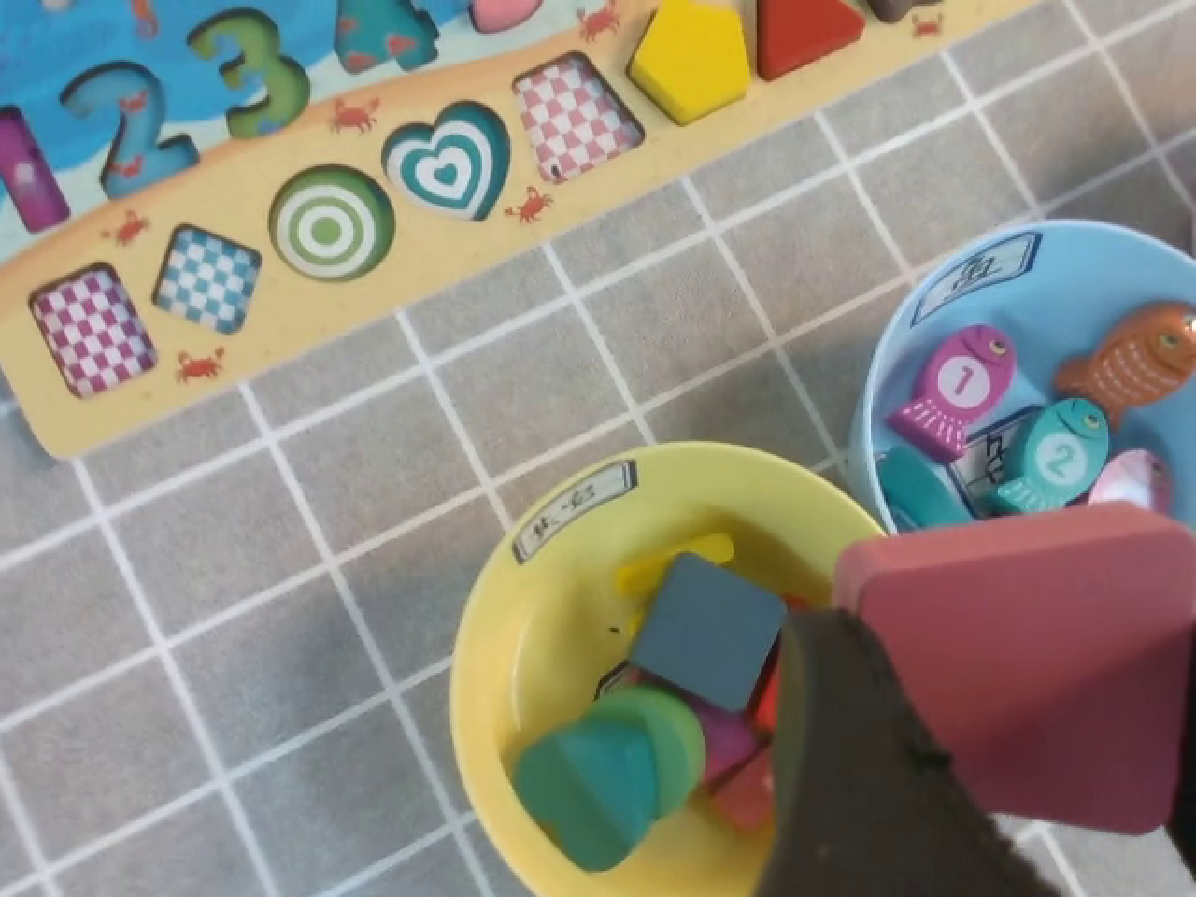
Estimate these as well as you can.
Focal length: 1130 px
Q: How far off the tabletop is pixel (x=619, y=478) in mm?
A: 36mm
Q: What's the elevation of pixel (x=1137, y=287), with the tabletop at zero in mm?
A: 31mm
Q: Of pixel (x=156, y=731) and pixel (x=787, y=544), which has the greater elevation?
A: Pixel (x=787, y=544)
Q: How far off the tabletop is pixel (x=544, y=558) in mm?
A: 18mm
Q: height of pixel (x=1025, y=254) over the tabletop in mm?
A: 35mm
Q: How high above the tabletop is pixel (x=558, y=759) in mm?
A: 27mm
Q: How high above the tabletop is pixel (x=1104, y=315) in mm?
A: 19mm
